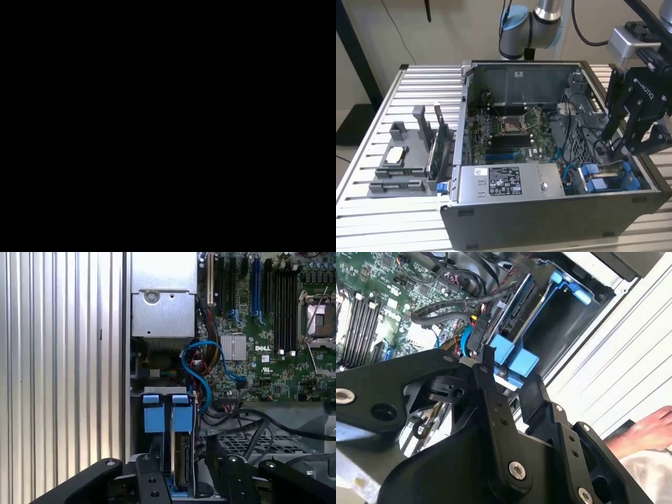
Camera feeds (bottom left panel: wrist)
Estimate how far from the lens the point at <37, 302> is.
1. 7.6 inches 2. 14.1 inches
2
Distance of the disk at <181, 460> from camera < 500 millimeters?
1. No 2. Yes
2
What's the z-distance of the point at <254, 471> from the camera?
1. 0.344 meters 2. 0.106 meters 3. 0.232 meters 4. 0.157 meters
2
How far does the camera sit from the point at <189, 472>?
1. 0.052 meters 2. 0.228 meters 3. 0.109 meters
2
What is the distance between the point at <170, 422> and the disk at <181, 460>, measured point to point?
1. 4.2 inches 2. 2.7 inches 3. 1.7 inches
3
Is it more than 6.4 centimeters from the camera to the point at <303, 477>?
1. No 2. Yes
2
